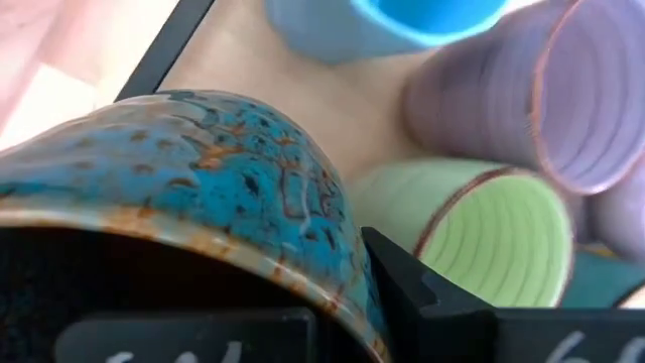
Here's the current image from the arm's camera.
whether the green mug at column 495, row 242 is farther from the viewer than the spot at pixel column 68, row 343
Yep.

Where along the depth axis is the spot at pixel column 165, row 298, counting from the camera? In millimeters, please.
Roughly 134 mm.

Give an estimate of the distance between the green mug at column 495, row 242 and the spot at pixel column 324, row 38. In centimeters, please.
Roughly 13.5 cm.

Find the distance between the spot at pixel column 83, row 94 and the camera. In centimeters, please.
Roughly 16.7 cm.

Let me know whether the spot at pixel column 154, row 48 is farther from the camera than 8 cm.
Yep.

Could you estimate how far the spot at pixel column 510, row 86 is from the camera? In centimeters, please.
Roughly 13.6 cm.

